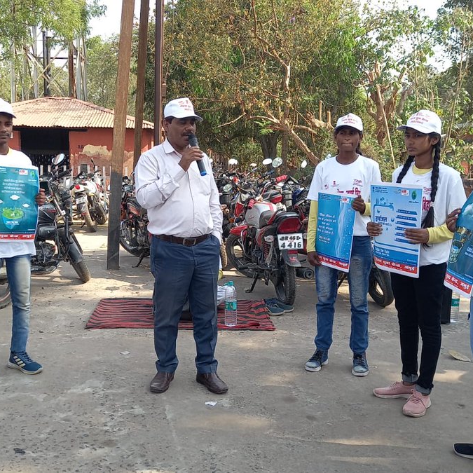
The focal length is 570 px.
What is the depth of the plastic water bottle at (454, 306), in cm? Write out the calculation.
Endpoints: (456, 292), (454, 322)
Actual span ≈ 31.5 cm
Apparent span = √((456 − 454)² + (322 − 292)²) = 30 px
Distance = focal length × actual span ÷ apparent span = 570 × 31.5 ÷ 30 = 598.5 cm
